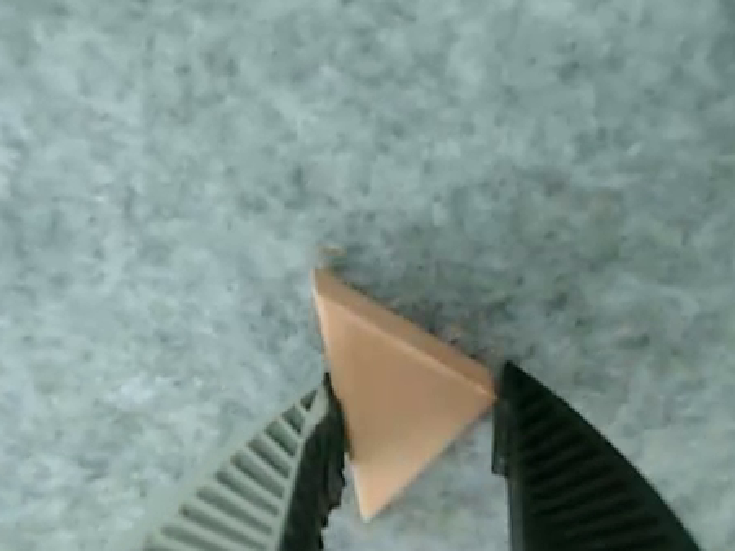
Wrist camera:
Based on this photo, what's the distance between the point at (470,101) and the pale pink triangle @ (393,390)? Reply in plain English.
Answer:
The Euclidean distance from the point at (470,101) to the pale pink triangle @ (393,390) measures 43 mm.
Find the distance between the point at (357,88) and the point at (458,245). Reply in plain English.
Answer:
The point at (357,88) and the point at (458,245) sit about 26 mm from each other.
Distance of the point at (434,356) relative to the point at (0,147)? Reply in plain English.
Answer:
A string stretched from the point at (0,147) to the point at (434,356) would measure 69 mm.
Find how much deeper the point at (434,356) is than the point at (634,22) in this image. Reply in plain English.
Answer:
The depth offset of the point at (434,356) relative to the point at (634,22) is 20 mm.
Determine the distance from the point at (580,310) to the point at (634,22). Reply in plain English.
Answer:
The segment joining the point at (580,310) and the point at (634,22) has a length of 41 mm.
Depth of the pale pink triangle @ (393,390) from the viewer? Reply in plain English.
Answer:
From the viewpoint of this photo, the pale pink triangle @ (393,390) is 108 mm away.
